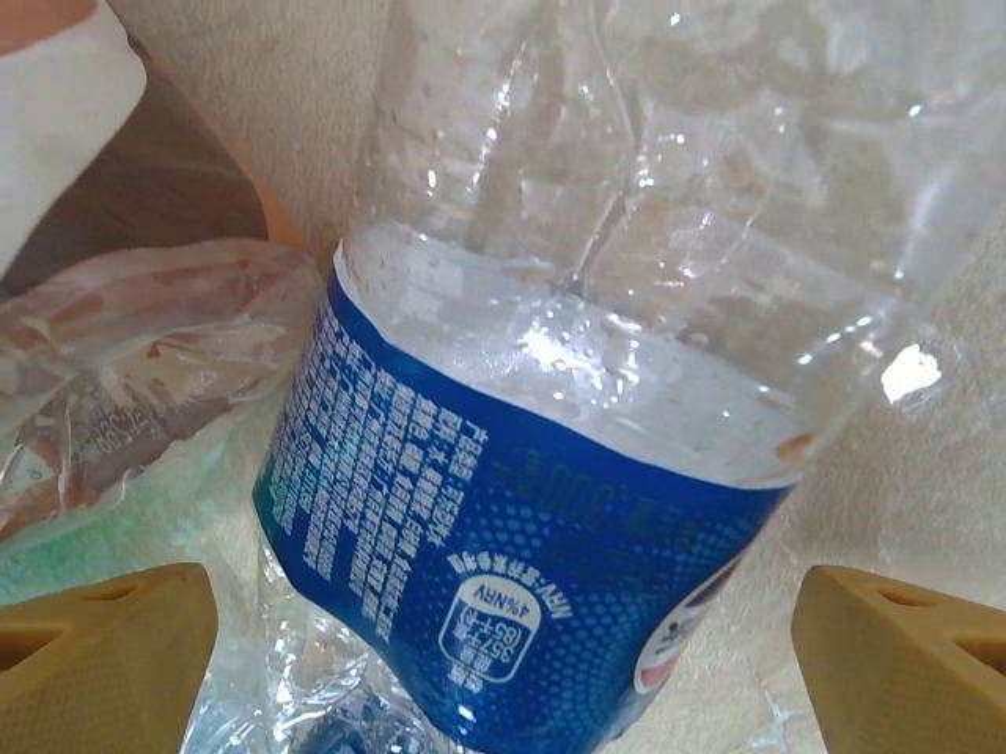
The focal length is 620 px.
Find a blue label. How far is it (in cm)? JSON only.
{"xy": [528, 572], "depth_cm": 5.9}
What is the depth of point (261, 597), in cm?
12.3
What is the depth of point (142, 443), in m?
0.086
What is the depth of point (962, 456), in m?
0.093
